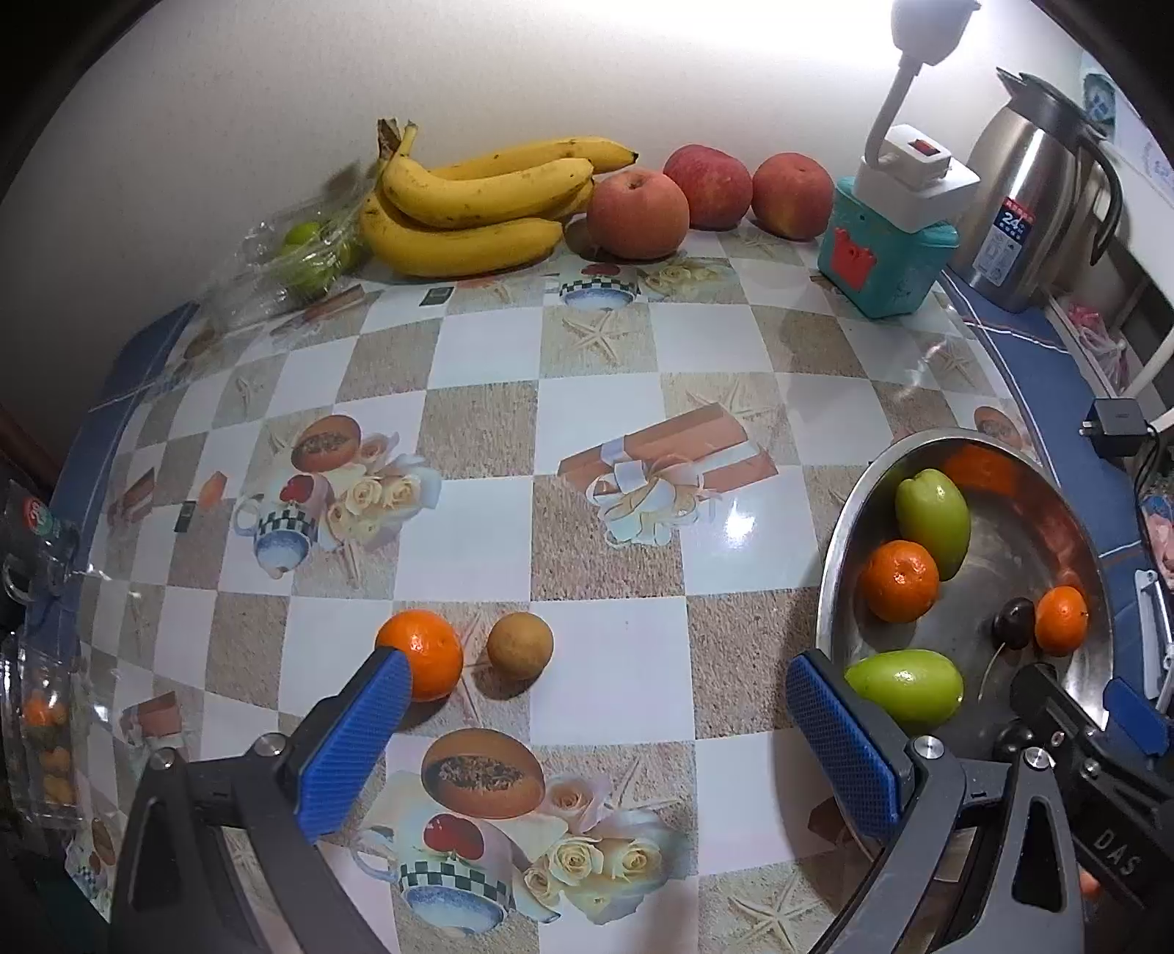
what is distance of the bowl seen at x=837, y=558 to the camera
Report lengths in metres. 0.158 m
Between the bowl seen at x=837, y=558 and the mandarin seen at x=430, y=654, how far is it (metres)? 0.161 m
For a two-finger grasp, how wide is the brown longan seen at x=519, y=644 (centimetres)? 2.5 cm
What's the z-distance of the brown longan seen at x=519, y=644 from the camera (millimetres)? 163 mm
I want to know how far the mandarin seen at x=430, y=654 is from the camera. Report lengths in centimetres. 15.5 cm
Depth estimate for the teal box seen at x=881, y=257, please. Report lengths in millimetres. 216 mm
